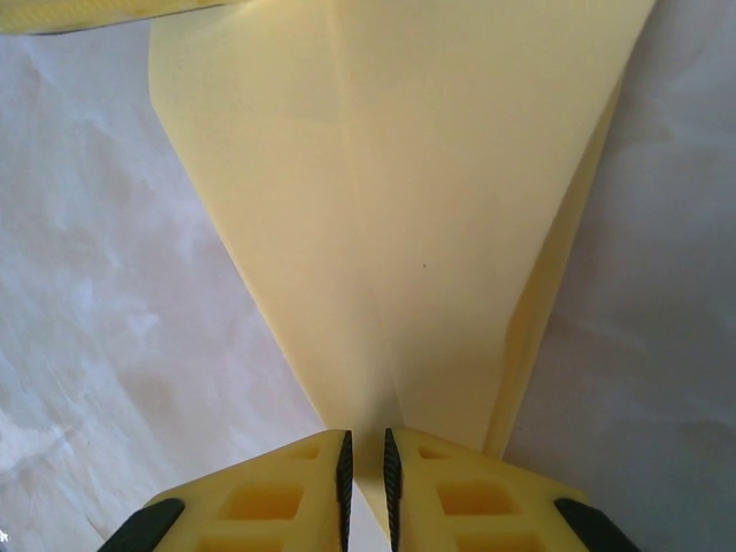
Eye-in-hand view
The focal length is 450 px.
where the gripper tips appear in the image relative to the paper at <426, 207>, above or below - below
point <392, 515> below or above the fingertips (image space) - below
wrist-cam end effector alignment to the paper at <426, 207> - 0.4 inches right, 2.0 inches up
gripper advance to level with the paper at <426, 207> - 0.3 inches
